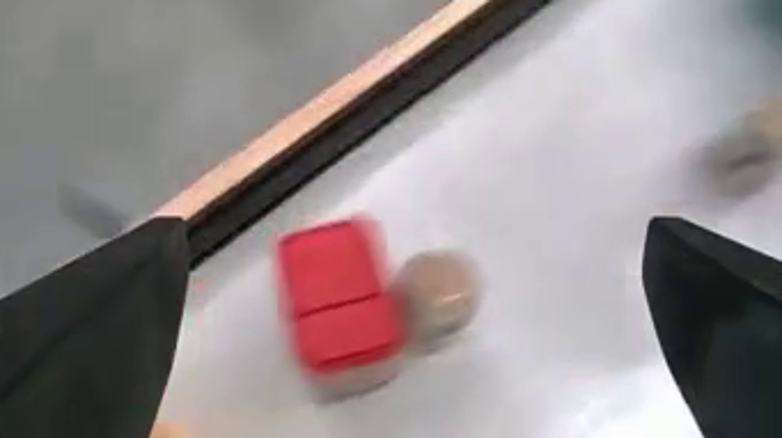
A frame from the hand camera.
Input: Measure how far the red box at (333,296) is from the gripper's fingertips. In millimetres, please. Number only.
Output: 224
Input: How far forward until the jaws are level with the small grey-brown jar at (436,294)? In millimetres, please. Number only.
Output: 205
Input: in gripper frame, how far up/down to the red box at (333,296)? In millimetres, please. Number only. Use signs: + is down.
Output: +126
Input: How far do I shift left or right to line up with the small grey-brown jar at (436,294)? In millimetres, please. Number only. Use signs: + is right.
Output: +27
